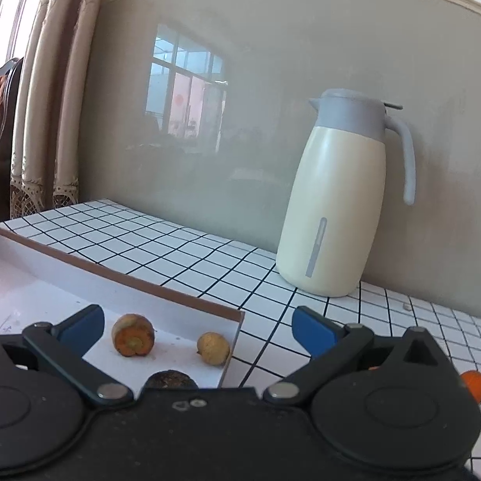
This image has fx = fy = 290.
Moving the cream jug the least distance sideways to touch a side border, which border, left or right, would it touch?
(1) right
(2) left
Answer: 1
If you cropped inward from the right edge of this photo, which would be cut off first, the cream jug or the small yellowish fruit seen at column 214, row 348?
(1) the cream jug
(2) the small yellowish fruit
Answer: 1
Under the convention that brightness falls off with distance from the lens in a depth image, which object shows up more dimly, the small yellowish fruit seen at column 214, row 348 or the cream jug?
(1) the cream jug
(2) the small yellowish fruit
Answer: 1
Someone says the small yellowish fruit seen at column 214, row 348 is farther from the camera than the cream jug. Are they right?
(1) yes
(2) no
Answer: 2
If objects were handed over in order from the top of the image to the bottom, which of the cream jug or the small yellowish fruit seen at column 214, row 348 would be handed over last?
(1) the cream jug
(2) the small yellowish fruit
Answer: 2
